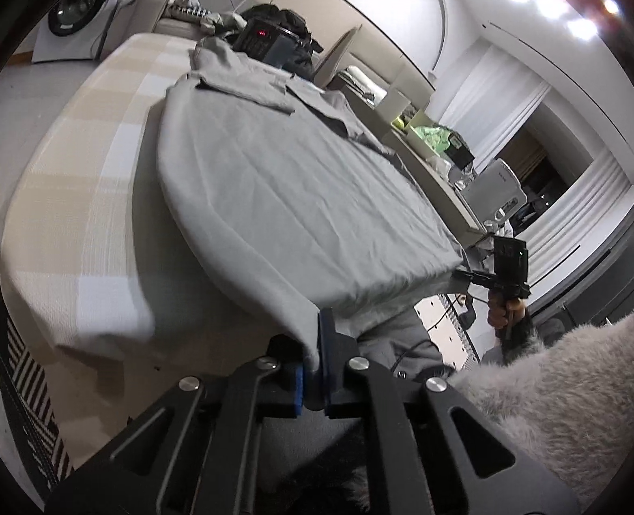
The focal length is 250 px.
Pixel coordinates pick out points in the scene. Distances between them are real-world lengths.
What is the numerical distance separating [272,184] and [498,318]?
1.643 feet

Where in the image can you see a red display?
[262, 33]

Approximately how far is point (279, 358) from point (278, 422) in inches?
6.23

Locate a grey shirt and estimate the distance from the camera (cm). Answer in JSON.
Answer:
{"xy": [287, 189], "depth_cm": 24.3}

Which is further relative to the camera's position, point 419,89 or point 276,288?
point 419,89

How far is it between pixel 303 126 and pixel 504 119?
151.29 inches

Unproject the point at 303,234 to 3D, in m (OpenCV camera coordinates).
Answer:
(-0.012, -0.019, 0.216)

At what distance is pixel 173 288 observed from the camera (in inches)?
4.95

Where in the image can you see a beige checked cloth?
(88, 206)

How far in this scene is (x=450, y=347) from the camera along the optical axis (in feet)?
4.09

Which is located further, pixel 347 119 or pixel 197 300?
pixel 347 119

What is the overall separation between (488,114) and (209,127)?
404.9 centimetres

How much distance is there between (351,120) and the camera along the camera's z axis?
65.2 cm

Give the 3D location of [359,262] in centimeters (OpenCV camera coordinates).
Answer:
(4.2, 0.5, 24.2)

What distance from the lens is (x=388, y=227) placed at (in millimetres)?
336

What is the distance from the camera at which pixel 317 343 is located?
0.10m

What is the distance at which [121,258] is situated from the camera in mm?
112

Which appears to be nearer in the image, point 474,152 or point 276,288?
point 276,288

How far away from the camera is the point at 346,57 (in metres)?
2.13

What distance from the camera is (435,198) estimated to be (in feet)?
2.02
